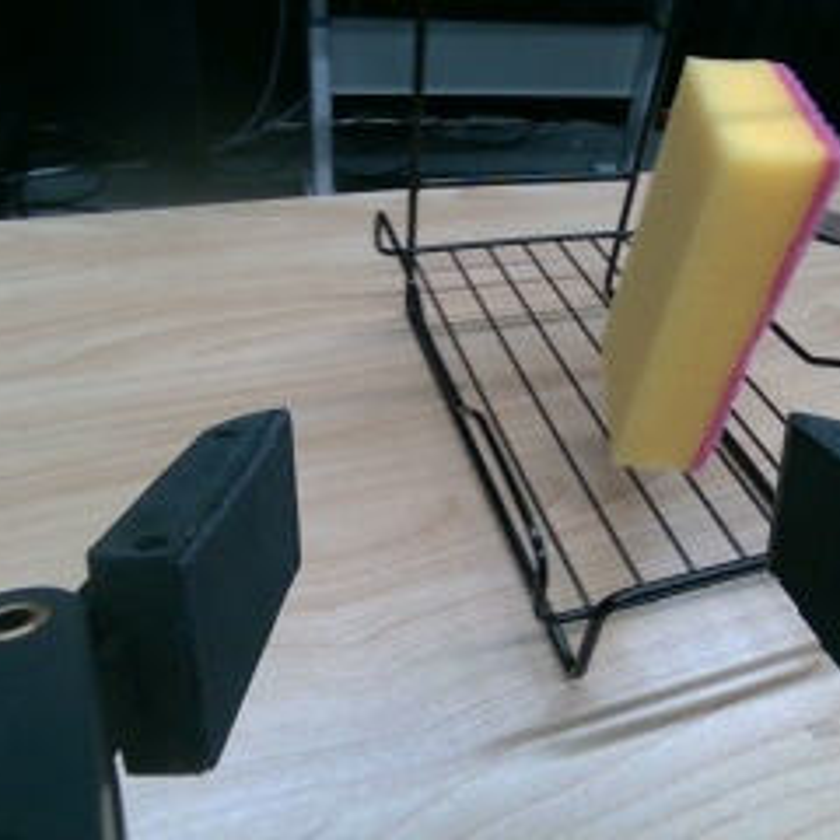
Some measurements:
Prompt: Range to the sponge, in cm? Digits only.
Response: 17.9

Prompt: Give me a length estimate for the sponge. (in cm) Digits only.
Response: 12.2

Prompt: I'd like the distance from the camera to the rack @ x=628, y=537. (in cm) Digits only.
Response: 27.2

